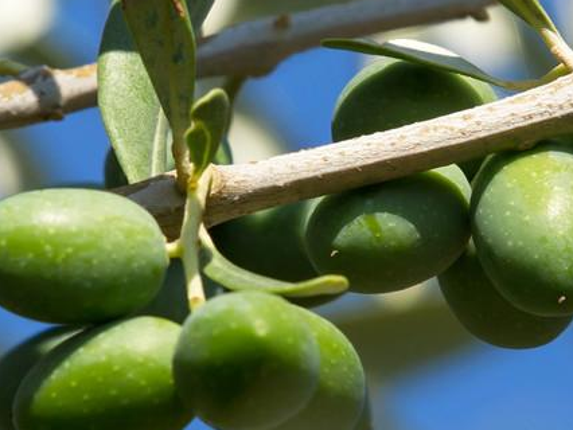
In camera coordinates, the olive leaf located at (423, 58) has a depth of 303 millimeters.
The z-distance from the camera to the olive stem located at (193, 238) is 276 millimeters.
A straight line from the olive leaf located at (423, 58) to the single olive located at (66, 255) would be 60 millimeters long.
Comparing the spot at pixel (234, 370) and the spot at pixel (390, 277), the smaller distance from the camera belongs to the spot at pixel (234, 370).
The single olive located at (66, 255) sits 266 millimeters from the camera.
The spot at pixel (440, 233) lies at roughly 293 millimeters from the camera.
